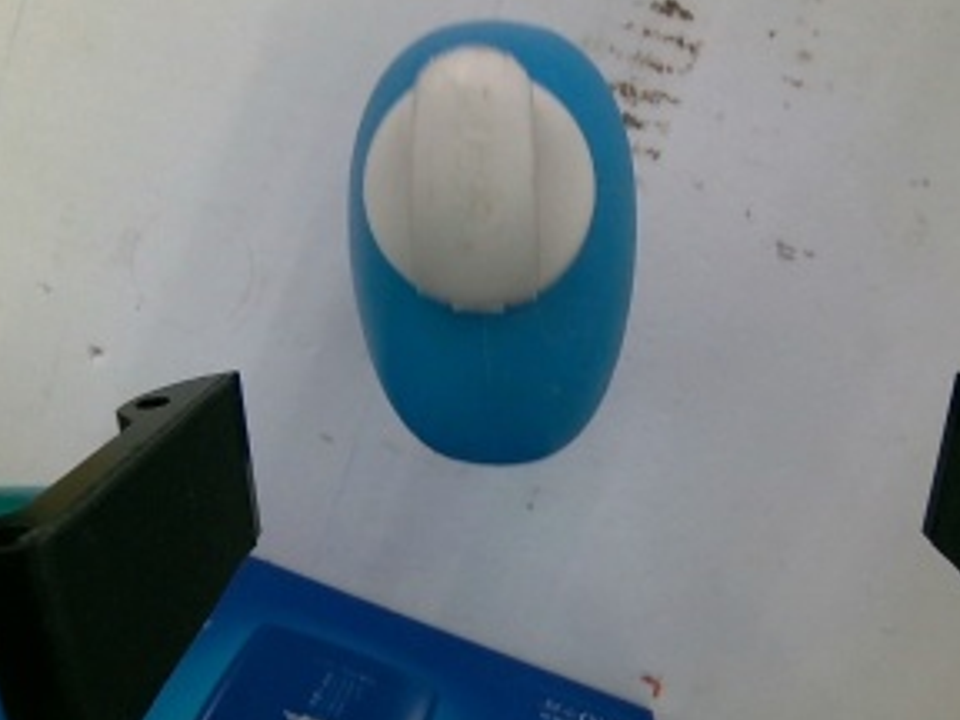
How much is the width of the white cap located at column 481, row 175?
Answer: 3.1 centimeters.
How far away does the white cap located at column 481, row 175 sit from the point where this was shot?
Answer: 9.2 centimeters.
